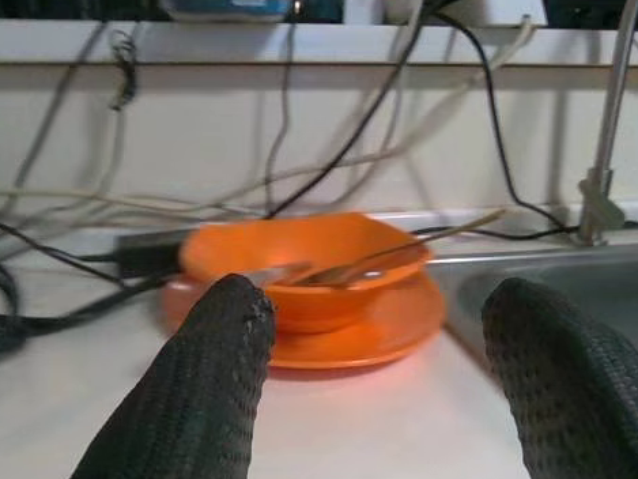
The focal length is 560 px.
What's the depth to pixel x=501, y=11? Use centimeters. Use a full sentence. Answer: The depth of pixel x=501, y=11 is 56.0 cm.
distance from pixel x=287, y=4 to pixel x=484, y=40? Use centimeters. Use a full sentence. Answer: The distance from pixel x=287, y=4 to pixel x=484, y=40 is 21.3 cm.
Does pixel x=397, y=100 sit beyond the 30 cm mark from the camera? Answer: yes
